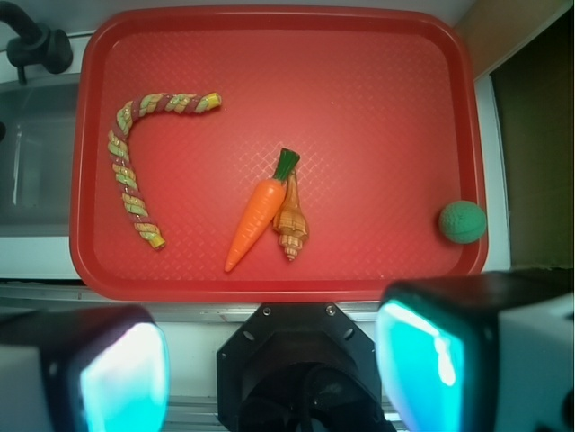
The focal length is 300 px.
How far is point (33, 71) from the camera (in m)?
0.307
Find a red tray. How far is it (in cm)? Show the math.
Position in the image: (359, 54)
Opposite edges: (75, 154), (481, 154)
Apparent span = 481 − 75 = 406 px
Physical span ≈ 39.9 cm
Distance = focal length × physical span / apparent span = 300 × 39.9 / 406 = 29.5 cm
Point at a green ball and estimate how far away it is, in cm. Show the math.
Position in the image: (463, 222)
Opposite edges: (438, 222), (486, 222)
Apparent span = 486 − 438 = 48 px
Physical span ≈ 4.1 cm
Distance = focal length × physical span / apparent span = 300 × 4.1 / 48 = 25.6 cm
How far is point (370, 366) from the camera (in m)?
0.259
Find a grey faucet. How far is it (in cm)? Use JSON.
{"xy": [36, 40], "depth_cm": 26.8}
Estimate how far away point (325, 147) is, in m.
0.300
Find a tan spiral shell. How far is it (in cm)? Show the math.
Position in the image: (292, 220)
Opposite edges: (273, 219), (301, 212)
Apparent span = √((301 − 273)² + (219 − 212)²) = 29 px
Physical span ≈ 2.7 cm
Distance = focal length × physical span / apparent span = 300 × 2.7 / 29 = 27.9 cm
